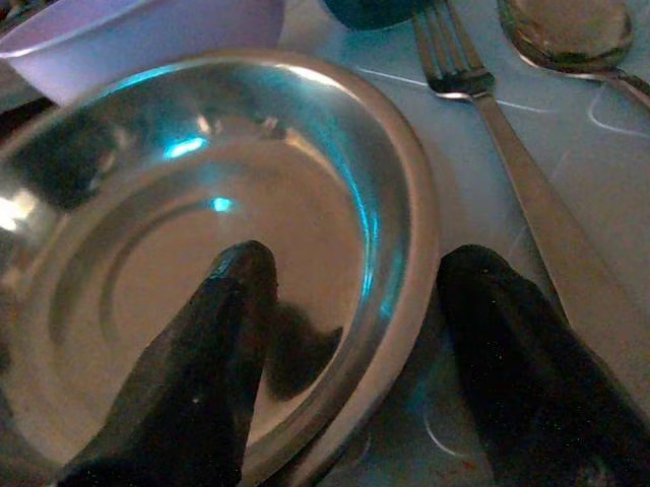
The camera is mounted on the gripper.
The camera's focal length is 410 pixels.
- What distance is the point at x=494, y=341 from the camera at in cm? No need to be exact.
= 7
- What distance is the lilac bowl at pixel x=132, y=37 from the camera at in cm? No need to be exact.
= 14
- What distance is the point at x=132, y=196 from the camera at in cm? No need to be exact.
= 16
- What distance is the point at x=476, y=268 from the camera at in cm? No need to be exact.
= 8
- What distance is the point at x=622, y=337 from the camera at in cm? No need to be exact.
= 8
